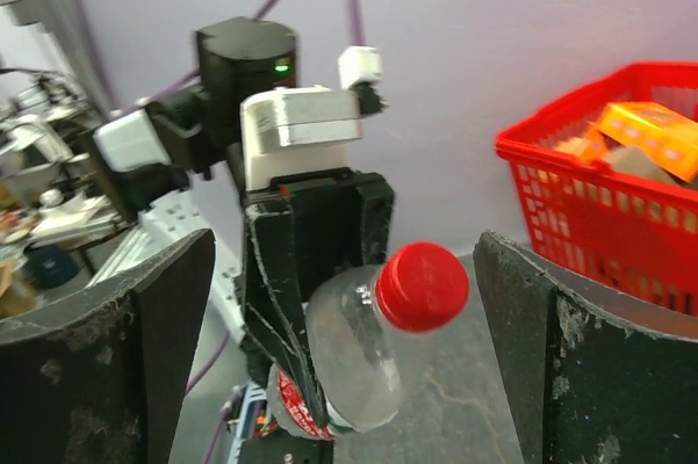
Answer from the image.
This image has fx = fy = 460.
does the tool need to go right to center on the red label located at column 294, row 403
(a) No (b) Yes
a

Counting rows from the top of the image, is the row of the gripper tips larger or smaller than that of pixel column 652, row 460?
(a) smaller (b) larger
a

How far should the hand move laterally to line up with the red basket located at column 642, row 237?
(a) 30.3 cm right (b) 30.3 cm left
a

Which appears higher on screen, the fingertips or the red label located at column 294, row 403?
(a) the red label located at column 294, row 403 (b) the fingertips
b

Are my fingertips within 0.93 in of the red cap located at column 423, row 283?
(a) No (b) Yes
a

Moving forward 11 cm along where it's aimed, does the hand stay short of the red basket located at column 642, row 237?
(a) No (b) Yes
b

